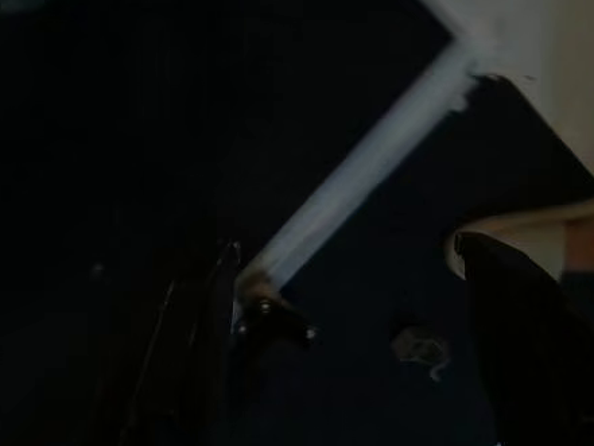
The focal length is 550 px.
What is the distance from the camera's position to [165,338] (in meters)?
0.078

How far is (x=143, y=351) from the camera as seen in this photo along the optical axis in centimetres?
7.7

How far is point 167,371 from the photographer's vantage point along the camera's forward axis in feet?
0.244

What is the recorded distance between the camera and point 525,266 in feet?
0.306

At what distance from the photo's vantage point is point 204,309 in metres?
0.084

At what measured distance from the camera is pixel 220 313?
0.093m

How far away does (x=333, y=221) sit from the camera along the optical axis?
0.619 metres

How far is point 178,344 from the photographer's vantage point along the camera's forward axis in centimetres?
7.8

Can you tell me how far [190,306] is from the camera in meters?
0.084
